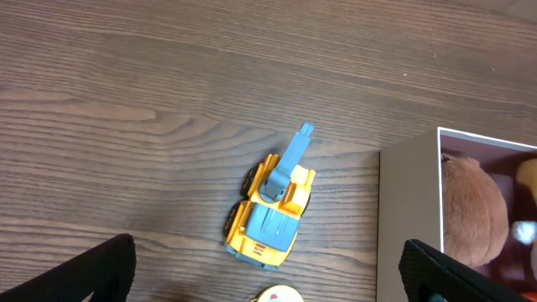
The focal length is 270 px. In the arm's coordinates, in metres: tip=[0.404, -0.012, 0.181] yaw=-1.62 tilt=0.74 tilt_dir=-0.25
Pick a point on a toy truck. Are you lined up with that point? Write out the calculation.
Toy truck: at (263, 219)
Where the gripper would land if lowered vertically: (237, 235)
Offset right in the image ≈ 0.018 m
Offset up in the image ≈ 0.013 m
Image right, in the arm's axes = (cos(yaw), sin(yaw)) = (cos(-1.62), sin(-1.62)) = (-0.049, -0.999)
Image up, in the arm's axes = (-sin(yaw), cos(yaw)) = (0.999, -0.049)
Move = offset right · image right + offset up · image up = 0.018 · (-0.049, -0.999) + 0.013 · (0.999, -0.049) = (0.012, -0.019) m
Goal = tip + move = (0.404, -0.012) + (0.012, -0.019) = (0.416, -0.031) m
Distance to move = √(0.012² + (-0.019)²) = 0.022 m
Lined up (within 0.02 m)? 0.022 ≥ 0.02, so no
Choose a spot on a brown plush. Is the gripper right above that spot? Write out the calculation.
Brown plush: at (476, 225)
Where the gripper would land if lowered vertically: (237, 235)
Offset right in the image ≈ 0.211 m
Offset up in the image ≈ 0.009 m
Image right, in the arm's axes = (cos(yaw), sin(yaw)) = (cos(-1.62), sin(-1.62)) = (-0.049, -0.999)
Image up, in the arm's axes = (-sin(yaw), cos(yaw)) = (0.999, -0.049)
Move = offset right · image right + offset up · image up = 0.211 · (-0.049, -0.999) + 0.009 · (0.999, -0.049) = (-0.001, -0.211) m
Goal = tip + move = (0.404, -0.012) + (-0.001, -0.211) = (0.403, -0.223) m
Distance to move = √((-0.001)² + (-0.211)²) = 0.211 m
Lined up (within 0.02 m)? 0.211 ≥ 0.02, so no
